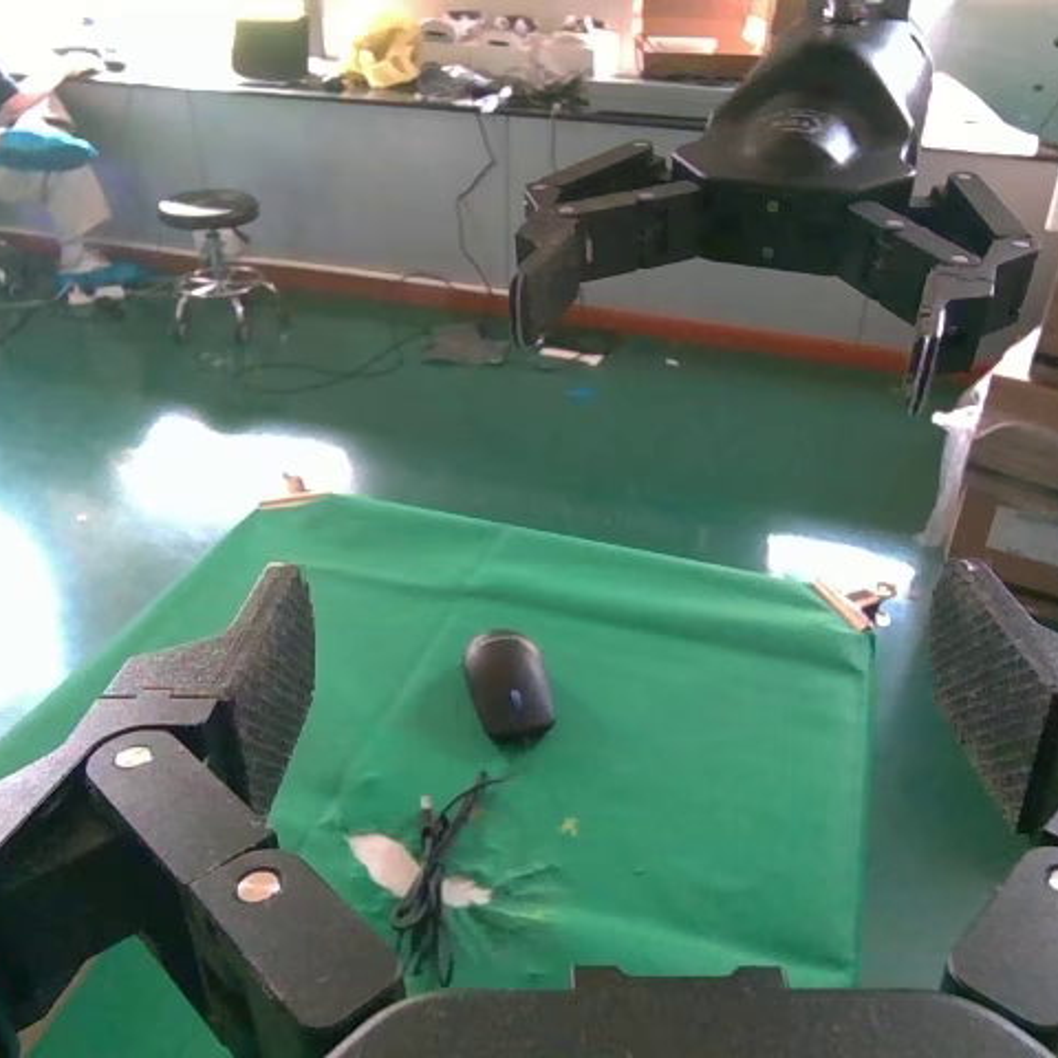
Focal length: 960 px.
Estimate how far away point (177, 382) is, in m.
2.989
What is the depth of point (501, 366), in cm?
314.0
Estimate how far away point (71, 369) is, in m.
3.037
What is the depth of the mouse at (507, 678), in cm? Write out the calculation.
Real size ≈ 8.4 cm
Opposite edges: (496, 631), (523, 740)
Size in pixels = sqrt((523 - 496)^2 + (740 - 631)^2) = 112 px
Depth = focal length * real size / size in pixels = 960 * 8.4 / 112 = 72.0 cm
